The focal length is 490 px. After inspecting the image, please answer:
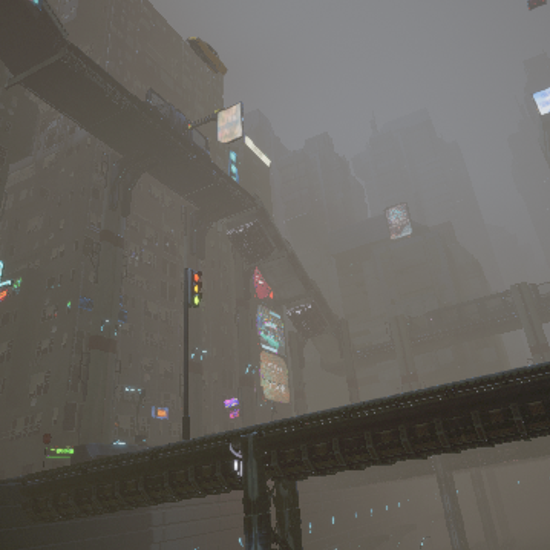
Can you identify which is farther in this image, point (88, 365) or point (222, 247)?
point (222, 247)

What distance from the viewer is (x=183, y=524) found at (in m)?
35.0

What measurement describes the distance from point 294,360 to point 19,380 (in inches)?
1297

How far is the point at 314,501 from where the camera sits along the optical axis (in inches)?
2027

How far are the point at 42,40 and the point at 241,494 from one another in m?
36.5

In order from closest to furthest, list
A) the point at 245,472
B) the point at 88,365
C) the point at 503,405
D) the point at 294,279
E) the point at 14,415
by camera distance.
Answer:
1. the point at 503,405
2. the point at 245,472
3. the point at 88,365
4. the point at 14,415
5. the point at 294,279

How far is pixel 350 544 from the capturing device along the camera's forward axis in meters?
55.8

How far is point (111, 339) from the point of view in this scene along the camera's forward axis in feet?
130

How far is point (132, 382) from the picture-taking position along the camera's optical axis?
164 feet

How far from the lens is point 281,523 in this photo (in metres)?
22.3

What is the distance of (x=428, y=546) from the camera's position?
3188 inches

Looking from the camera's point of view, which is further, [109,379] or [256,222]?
[256,222]

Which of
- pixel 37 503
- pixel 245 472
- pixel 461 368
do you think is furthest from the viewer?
pixel 461 368

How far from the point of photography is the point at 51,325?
45.1m

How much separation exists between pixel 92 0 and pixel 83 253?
1361 inches

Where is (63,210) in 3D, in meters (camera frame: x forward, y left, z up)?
(50.20, 20.17, 6.52)

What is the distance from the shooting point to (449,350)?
72.1 meters

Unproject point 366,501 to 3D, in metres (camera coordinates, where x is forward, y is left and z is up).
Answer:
(63.24, -12.02, -28.35)

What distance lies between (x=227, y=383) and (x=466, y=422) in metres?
46.6

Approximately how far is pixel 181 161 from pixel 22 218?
20.9 metres

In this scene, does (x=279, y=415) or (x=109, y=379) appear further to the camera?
(x=279, y=415)

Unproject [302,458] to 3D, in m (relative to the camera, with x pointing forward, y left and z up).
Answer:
(19.40, -1.19, -6.97)

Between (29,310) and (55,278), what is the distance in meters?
3.38
